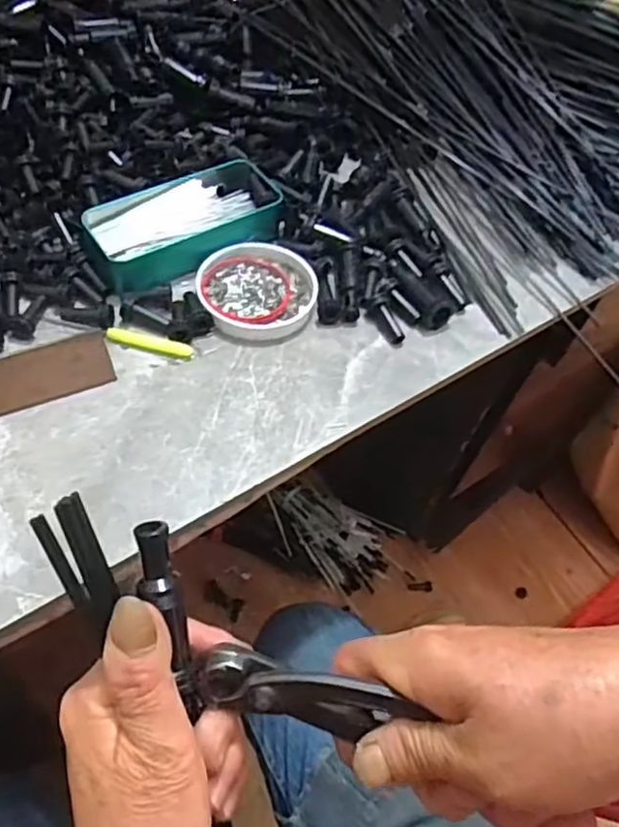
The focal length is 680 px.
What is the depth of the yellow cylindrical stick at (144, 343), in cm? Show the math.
Opposite edges: (104, 332), (195, 354)
Real span ≈ 6.6 cm
Apparent span = √((195 - 104)² + (354 - 332)²) = 94 px
Depth = focal length · real span / apparent span = 680 · 6.6 / 94 = 47.7 cm
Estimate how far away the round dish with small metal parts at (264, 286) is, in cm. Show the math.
Opposite edges: (195, 292), (318, 292)
Real span ≈ 9.2 cm
Apparent span = 318 - 195 = 123 px
Depth = focal length · real span / apparent span = 680 · 9.2 / 123 = 50.9 cm
